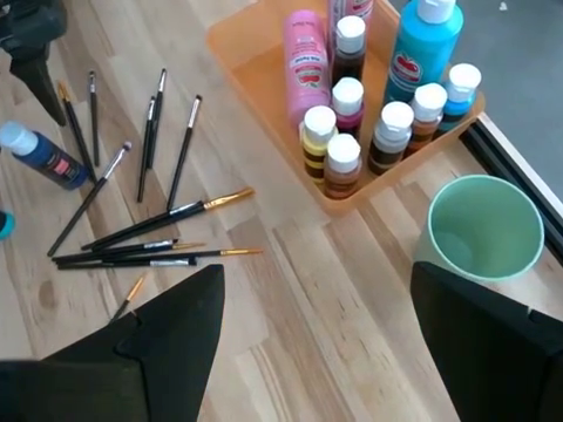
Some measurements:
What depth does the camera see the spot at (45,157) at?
38.5 cm, roughly.
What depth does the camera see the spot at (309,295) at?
37.6 cm, roughly.
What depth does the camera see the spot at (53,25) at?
28.8 cm, roughly.
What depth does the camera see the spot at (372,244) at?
38.7 cm, roughly.
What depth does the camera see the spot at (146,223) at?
41.3 cm, roughly.
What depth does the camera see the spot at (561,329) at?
6.5 cm, roughly.
